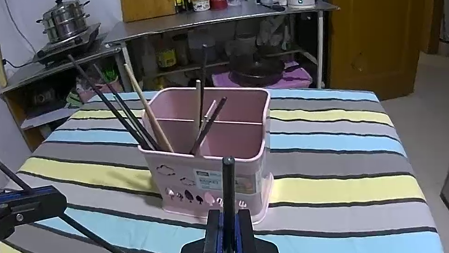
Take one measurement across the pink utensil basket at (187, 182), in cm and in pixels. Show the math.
True size ≈ 14.4 cm
Edge pixels: (143, 155), (267, 155)
Size in the image = 267 − 143 = 124 px
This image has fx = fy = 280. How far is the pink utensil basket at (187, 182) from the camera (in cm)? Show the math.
Distance from the camera = focal length × true size / size in the image = 280 × 14.4 / 124 = 32.5 cm
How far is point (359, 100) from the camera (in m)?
0.574
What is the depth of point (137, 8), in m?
1.466
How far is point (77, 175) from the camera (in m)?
0.463
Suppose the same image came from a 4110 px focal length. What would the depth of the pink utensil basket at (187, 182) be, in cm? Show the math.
Distance from the camera = focal length × true size / size in the image = 4110 × 14.4 / 124 = 477.3 cm
